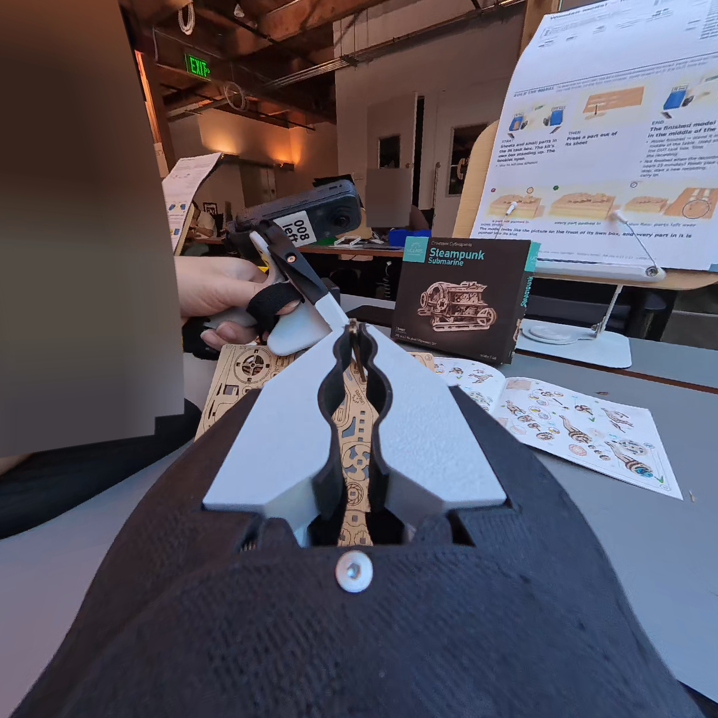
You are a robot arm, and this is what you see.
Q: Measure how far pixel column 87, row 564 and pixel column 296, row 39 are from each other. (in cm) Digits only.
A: 652.1
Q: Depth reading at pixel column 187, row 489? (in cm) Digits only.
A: 6.7
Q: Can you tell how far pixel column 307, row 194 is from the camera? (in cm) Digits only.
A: 27.8
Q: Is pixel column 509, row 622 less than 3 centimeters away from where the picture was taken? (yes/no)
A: No
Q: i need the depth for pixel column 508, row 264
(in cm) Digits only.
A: 42.6
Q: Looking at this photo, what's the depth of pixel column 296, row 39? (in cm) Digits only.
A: 452.0
